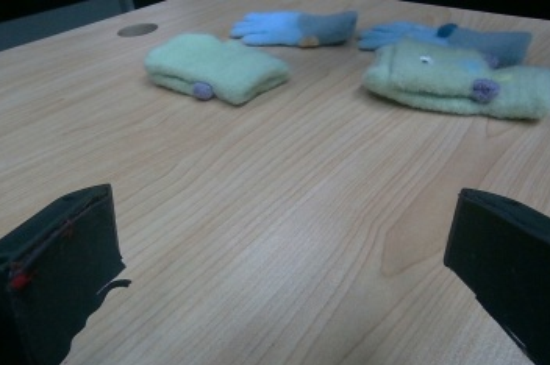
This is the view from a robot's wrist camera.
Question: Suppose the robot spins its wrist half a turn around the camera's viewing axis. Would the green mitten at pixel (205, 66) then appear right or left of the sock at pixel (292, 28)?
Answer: Right.

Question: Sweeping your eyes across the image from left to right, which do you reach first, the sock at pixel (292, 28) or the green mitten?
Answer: The green mitten.

